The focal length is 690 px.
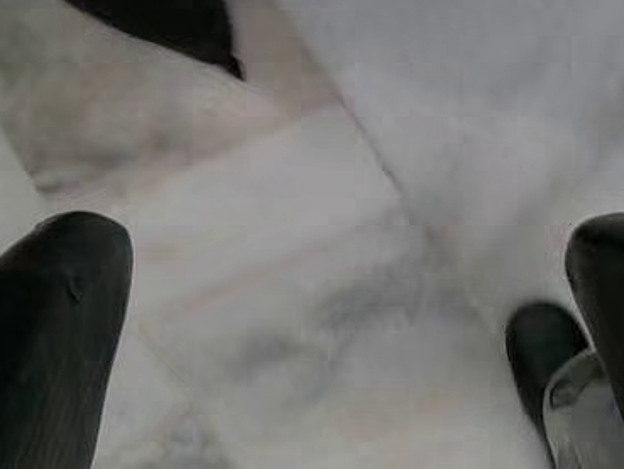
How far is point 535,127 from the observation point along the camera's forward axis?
608mm

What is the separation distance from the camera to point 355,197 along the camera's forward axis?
0.644 meters

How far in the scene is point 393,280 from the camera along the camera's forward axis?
642 millimetres

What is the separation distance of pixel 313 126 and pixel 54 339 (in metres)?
0.590

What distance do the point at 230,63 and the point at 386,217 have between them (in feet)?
0.687

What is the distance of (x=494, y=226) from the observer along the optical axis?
620mm

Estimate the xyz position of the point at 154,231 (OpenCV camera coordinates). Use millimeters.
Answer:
(-156, -3, 688)

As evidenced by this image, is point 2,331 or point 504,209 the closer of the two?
point 2,331

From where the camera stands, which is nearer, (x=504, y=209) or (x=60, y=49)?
(x=504, y=209)

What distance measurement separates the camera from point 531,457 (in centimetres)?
62.7

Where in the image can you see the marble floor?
(470, 11)

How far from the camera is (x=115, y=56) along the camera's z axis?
687 mm

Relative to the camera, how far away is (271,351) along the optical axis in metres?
0.670

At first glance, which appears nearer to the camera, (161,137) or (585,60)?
(585,60)

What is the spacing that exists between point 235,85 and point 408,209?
20.3cm

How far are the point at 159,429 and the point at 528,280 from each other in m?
0.384

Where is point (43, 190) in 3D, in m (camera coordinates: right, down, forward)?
(-0.279, -0.046, 0.715)

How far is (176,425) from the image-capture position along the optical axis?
2.278ft
